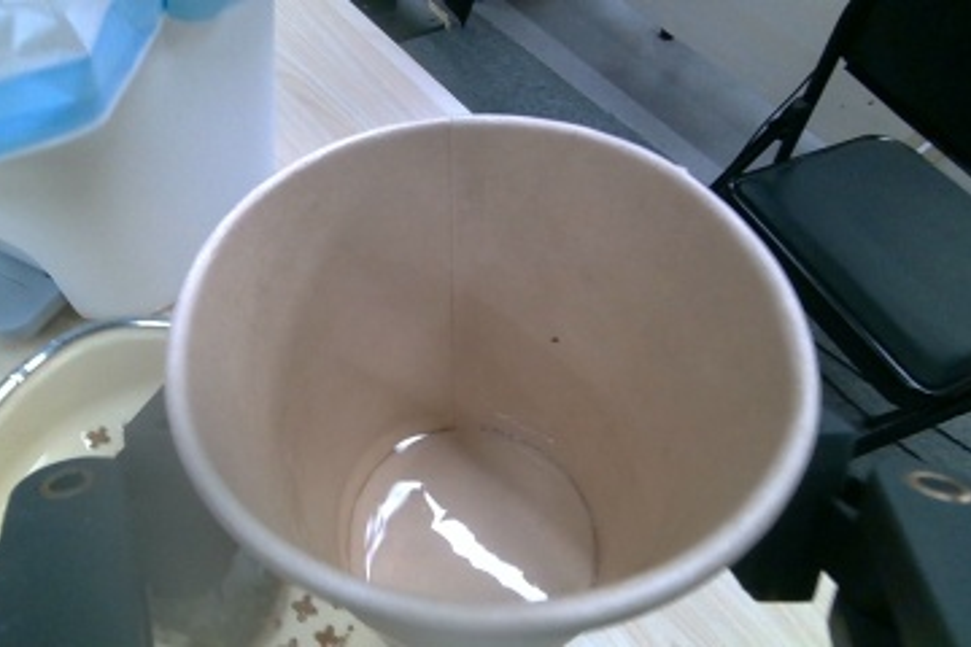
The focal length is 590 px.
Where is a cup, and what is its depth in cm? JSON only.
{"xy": [481, 378], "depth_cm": 14.4}
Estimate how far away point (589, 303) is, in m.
0.10
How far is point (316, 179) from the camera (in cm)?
8.6
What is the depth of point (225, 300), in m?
0.08
